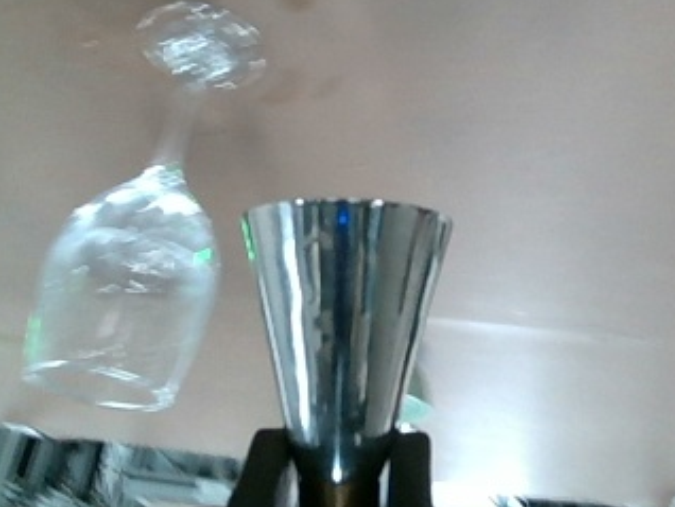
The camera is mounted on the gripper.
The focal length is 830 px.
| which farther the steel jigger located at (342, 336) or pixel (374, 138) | Pixel (374, 138) |
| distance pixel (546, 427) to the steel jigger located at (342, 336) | 0.956 m |
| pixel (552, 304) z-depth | 0.697 m |
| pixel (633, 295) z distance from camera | 0.654 m |
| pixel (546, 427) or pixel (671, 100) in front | Pixel (671, 100) |
